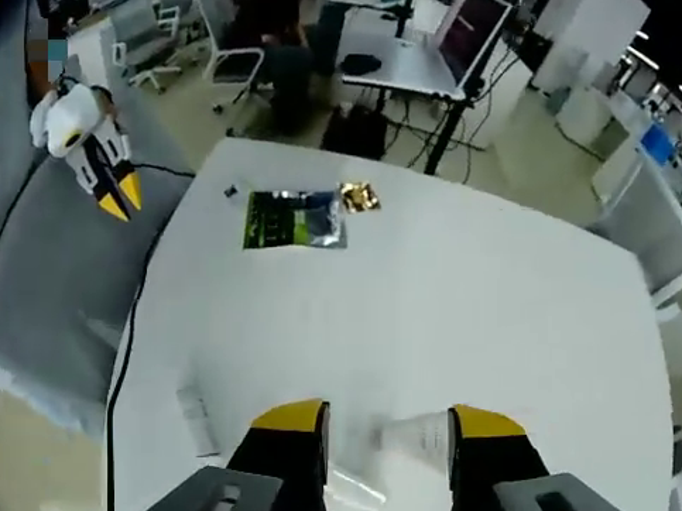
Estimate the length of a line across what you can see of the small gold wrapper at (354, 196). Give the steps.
True span ~ 6.0 cm
Edges: (341, 199), (375, 193)
Span in pixels = sqrt((375 - 341)**2 + (199 - 193)**2) = 35 px
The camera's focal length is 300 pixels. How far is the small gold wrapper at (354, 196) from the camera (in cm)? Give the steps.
Depth = focal length * true span / span in pixels = 300 * 6.0 / 35 = 51.4 cm
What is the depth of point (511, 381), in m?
0.405
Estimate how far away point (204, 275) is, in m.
0.365
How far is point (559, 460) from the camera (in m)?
0.353
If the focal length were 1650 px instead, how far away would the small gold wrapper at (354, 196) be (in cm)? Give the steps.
Depth = focal length * true span / span in pixels = 1650 * 6.0 / 35 = 282.9 cm
